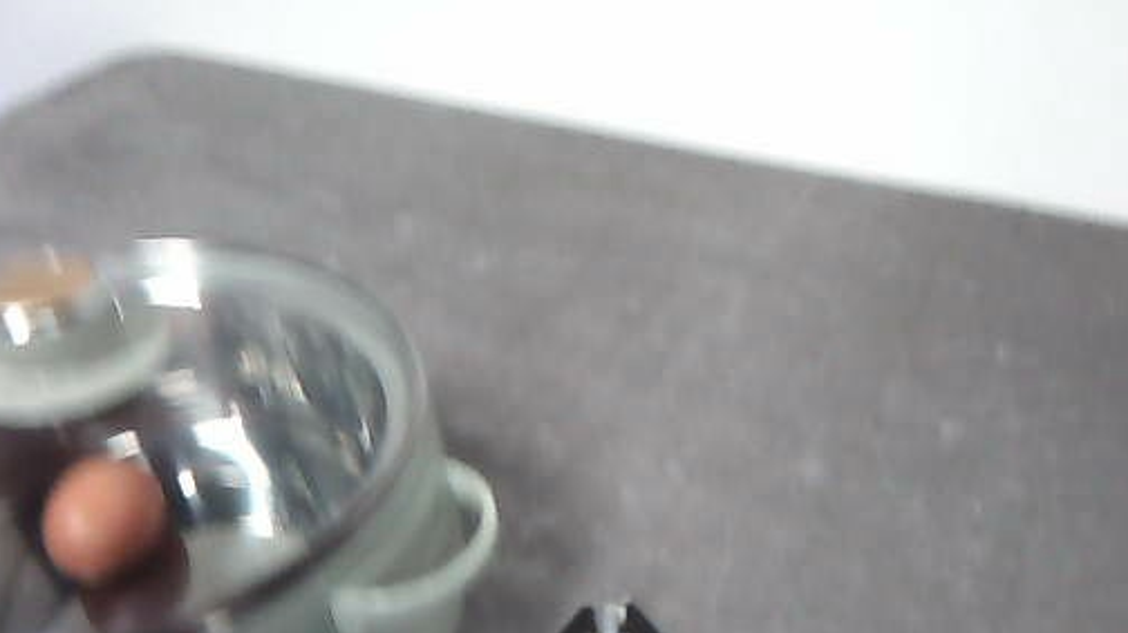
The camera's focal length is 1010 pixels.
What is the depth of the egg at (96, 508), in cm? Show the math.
Real span ≈ 4.6 cm
Endpoints: (70, 469), (133, 564)
Span in the image = √((133 − 70)² + (564 − 469)²) = 114 px
Depth = focal length × real span / span in the image = 1010 × 4.6 / 114 = 40.8 cm
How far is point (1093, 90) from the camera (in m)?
0.68
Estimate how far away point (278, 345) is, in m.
0.45
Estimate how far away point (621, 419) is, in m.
0.57
